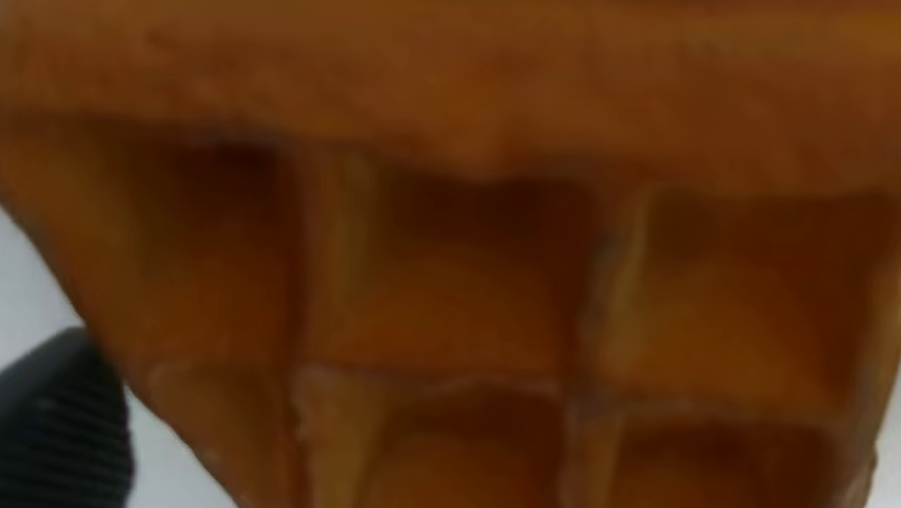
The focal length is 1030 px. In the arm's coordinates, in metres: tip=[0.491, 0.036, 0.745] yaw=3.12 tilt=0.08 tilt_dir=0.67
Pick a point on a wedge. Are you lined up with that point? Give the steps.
Wedge: pixel (518, 456)
Where the gripper would land: (542, 400)
Error right in the image ≈ -0.002 m
Error up in the image ≈ 0.011 m (as if seen from straight overhead; perspective puts the point's pixel below the landing spot)
Image right, in the arm's axes = (cos(yaw), sin(yaw)) = (cos(3.12), sin(3.12)) = (-1.000, 0.022)
Image up, in the arm's axes = (-sin(yaw), cos(yaw)) = (-0.022, -1.000)
Move = error right · image right + error up · image up = -0.002 · (-1.000, 0.022) + 0.011 · (-0.022, -1.000) = (0.002, -0.011) m
Goal = tip + move = (0.491, 0.036) + (0.002, -0.011) = (0.493, 0.025) m
Length of the move = √(0.002² + (-0.011)²) = 0.011 m
Lined up (within 0.02 m)? 0.011 < 0.02, so yes
